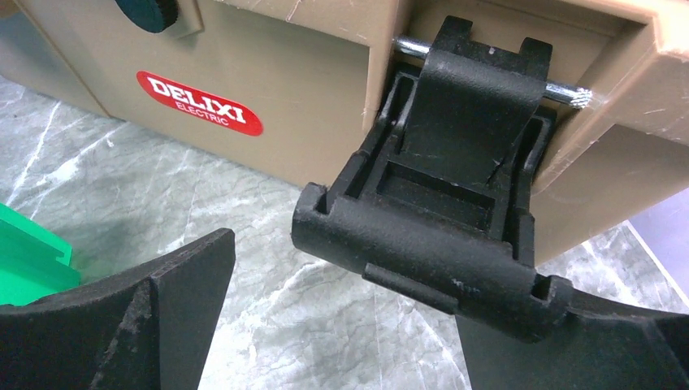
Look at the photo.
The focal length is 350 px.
**Along the viewing direction, how far away is the spot at (72, 93)? Round it.**
~10 inches

**Depth of the spot at (587, 90) from the viewer? Round it.**
~3 inches

**what depth is the spot at (357, 133) at
Round it.**
~6 inches

